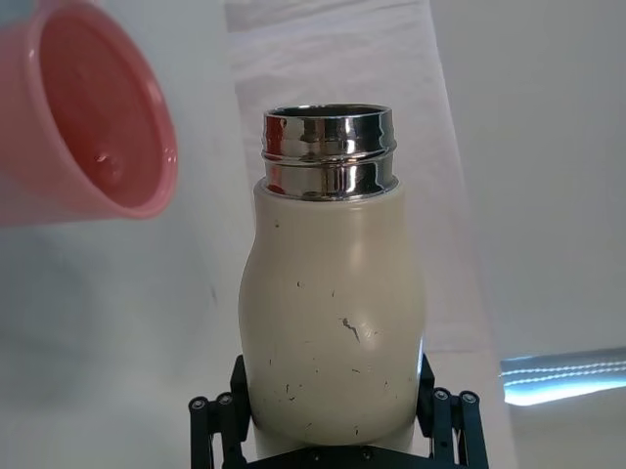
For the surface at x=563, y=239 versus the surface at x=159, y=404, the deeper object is the surface at x=563, y=239.
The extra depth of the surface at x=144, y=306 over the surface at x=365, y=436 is 11.5 centimeters.
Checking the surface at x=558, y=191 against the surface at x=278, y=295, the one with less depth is the surface at x=278, y=295.
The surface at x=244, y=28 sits 62.3 centimeters from the camera.
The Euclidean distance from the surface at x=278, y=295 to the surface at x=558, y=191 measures 70.0 centimeters.
